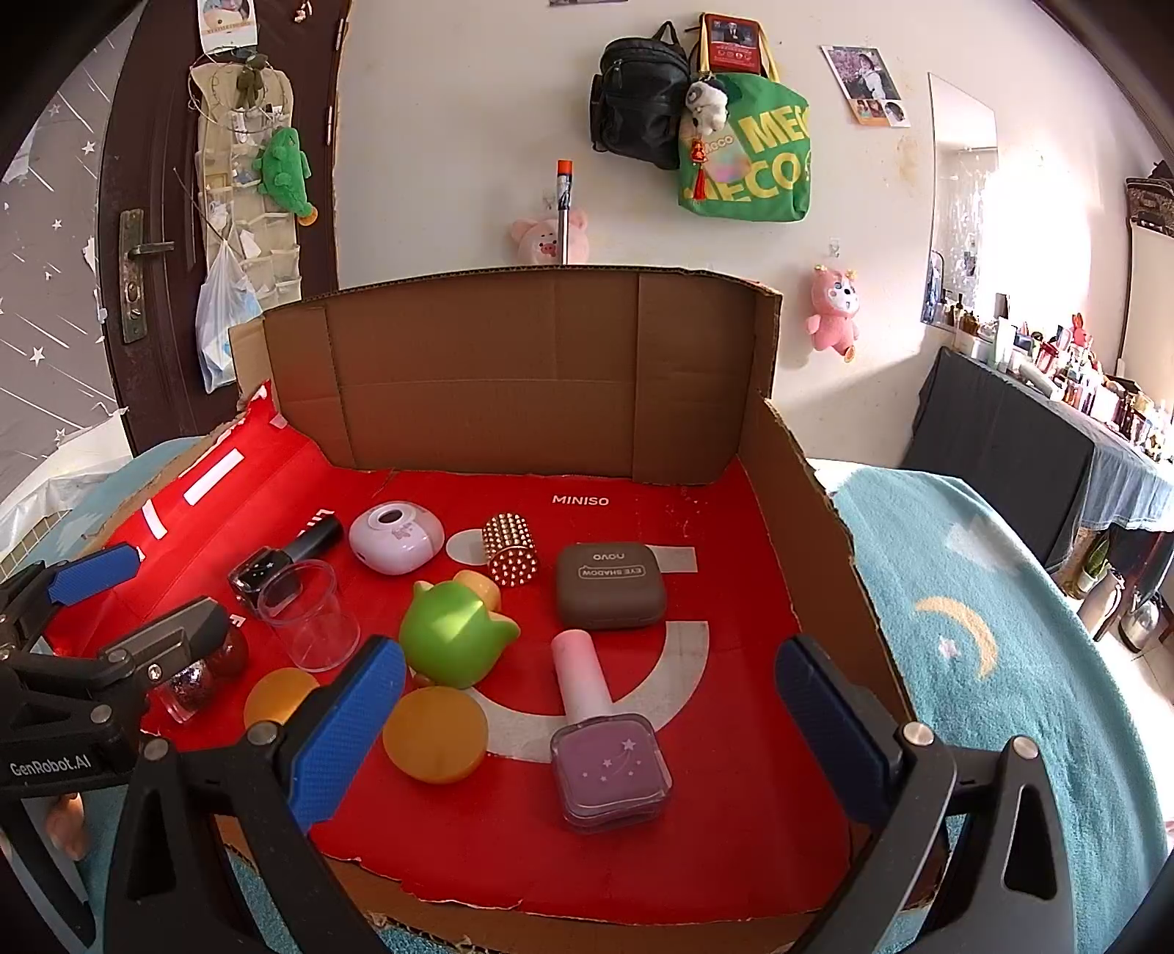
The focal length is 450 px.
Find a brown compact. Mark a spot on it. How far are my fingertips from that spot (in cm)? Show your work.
Where the fingertips would meet: pixel (592, 633), depth ≈ 12.9 cm
Brown compact: pixel (609, 584), depth ≈ 19.4 cm
Ahead = object depth − fingertip depth = 19.4 − 12.9 = 6.5 cm
Right of the fingertips ≈ 0.8 cm
Down from the fingertips ≈ -0.4 cm
Distance = √(ahead² + right² + down²) = √(6.5² + 0.8² + (-0.4)²) = 6.6 cm
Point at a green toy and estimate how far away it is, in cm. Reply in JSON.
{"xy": [454, 637], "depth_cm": 15.1}
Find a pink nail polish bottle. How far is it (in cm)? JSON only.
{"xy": [613, 776], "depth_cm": 11.9}
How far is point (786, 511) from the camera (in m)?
0.183
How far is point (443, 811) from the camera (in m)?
0.121
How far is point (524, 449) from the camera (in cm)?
29.4
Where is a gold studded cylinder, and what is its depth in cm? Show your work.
Position in the image: (511, 555)
Edge pixels: (502, 513), (516, 585)
Size in the image = √((516 − 502)² + (585 − 513)²) = 73 px
Physical size ≈ 3.7 cm
Depth = focal length × physical size / size in the image = 450 × 3.7 / 73 = 22.8 cm
